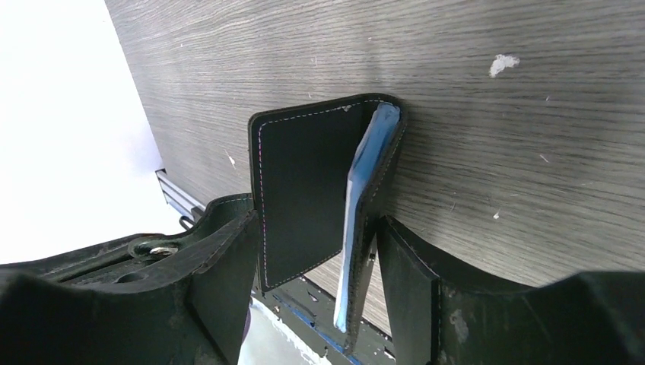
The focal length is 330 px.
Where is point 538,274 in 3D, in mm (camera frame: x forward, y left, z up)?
(138, -91, -38)

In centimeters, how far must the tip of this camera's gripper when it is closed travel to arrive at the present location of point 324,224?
3.5

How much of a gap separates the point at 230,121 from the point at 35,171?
45.9 centimetres

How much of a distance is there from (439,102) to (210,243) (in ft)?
0.358

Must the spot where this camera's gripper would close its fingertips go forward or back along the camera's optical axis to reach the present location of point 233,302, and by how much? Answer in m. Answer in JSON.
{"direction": "back", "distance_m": 0.042}

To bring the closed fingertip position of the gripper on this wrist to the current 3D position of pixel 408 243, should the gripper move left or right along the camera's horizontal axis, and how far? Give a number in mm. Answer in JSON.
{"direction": "right", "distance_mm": 30}

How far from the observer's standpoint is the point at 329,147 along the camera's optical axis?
0.539ft

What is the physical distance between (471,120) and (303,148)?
7.4 centimetres

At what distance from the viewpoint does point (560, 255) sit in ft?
0.419

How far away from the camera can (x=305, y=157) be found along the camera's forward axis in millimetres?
158

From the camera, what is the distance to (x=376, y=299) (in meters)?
0.240

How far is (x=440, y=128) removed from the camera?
0.147 m

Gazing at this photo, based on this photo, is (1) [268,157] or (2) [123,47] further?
(2) [123,47]

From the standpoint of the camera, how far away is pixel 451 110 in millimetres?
140

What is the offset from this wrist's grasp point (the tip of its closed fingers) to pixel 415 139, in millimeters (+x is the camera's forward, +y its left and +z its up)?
(10, -47, 38)

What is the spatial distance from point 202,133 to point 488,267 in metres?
0.331

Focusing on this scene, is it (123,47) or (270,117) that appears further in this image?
(123,47)

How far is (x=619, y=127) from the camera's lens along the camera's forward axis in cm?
10.0

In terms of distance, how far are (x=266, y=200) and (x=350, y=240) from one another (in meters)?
0.046

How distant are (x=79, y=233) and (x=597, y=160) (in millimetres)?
752

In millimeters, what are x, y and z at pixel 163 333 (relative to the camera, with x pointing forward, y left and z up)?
(61, 30, -28)

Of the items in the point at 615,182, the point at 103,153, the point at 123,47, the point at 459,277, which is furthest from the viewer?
the point at 103,153

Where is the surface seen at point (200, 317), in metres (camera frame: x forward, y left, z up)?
(0.078, 0.030, -0.032)

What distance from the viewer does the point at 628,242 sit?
4.31 inches

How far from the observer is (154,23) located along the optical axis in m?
0.370

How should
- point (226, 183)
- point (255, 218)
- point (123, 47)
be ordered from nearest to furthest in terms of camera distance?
1. point (255, 218)
2. point (226, 183)
3. point (123, 47)

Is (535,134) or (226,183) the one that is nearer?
(535,134)
